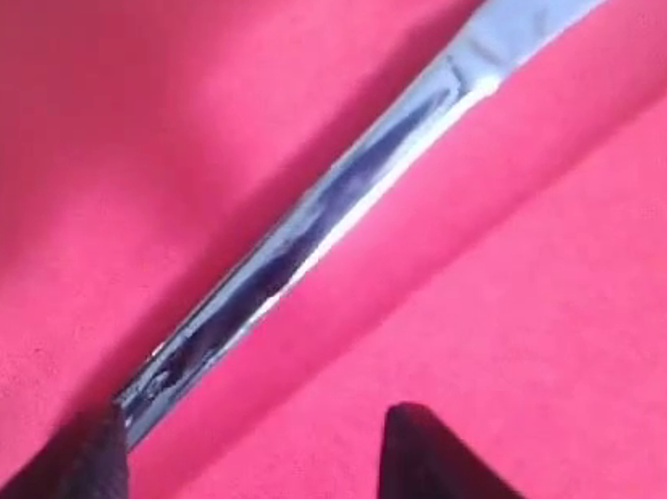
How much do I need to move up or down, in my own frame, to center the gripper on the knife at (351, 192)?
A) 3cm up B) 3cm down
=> A)
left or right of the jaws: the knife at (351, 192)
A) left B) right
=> B)
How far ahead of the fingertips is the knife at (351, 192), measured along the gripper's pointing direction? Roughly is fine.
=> 3cm.
